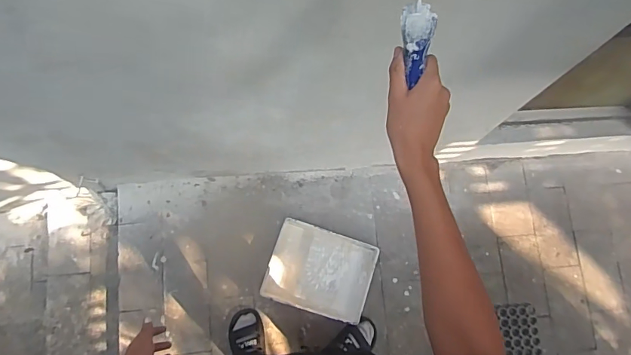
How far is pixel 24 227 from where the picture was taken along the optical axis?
1.81 meters

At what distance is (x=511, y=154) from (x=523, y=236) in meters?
0.31

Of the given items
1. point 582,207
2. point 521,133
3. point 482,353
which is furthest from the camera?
point 582,207

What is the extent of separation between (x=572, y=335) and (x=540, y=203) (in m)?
0.50

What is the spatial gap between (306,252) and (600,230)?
3.754 feet

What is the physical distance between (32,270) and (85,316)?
0.35 meters

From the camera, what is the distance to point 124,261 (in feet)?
5.18

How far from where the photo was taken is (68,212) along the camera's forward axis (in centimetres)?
161.3

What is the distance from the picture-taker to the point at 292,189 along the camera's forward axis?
1.57 meters

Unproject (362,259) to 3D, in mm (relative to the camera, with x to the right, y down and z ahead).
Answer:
(169, 295, 1522)

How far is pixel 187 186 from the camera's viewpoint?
5.180ft

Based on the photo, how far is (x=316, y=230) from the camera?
155.1 centimetres

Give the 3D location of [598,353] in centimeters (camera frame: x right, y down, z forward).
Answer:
(103.6, 64.5, 150.0)

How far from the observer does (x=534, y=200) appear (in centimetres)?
162.2

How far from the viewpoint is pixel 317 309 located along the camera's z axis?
4.896 feet

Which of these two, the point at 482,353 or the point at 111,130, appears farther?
the point at 111,130

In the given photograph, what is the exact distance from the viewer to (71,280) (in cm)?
162.4

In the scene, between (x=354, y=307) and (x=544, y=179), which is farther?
(x=544, y=179)

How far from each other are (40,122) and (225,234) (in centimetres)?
80.5

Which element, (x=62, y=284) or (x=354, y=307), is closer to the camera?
(x=354, y=307)

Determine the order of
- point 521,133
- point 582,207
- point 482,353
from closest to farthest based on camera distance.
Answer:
point 482,353 → point 521,133 → point 582,207

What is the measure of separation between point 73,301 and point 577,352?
186.0 cm

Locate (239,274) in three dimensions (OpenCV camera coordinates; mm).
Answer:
(-269, 347, 1528)
